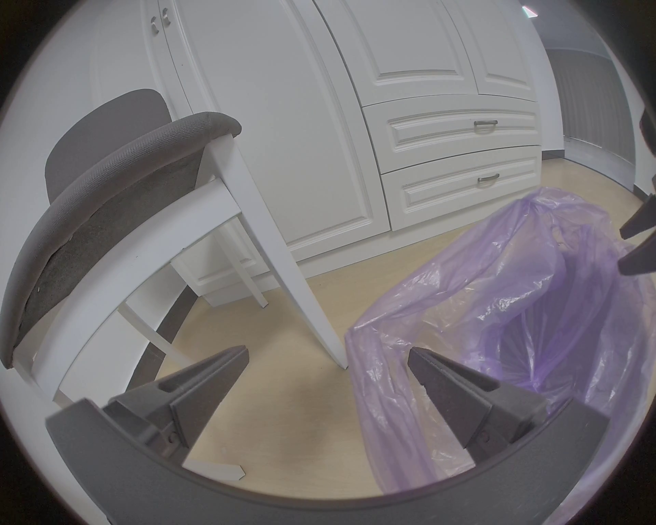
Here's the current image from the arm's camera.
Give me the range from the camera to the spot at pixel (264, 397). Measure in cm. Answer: Roughly 33.1 cm.
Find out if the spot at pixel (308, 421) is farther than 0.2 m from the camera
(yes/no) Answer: Yes.
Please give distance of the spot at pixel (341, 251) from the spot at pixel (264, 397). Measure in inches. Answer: Roughly 18.3 in.
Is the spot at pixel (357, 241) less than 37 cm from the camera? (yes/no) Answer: No.
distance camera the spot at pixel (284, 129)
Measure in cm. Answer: Roughly 36.4 cm.
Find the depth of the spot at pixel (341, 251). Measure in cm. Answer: Roughly 57.9 cm.
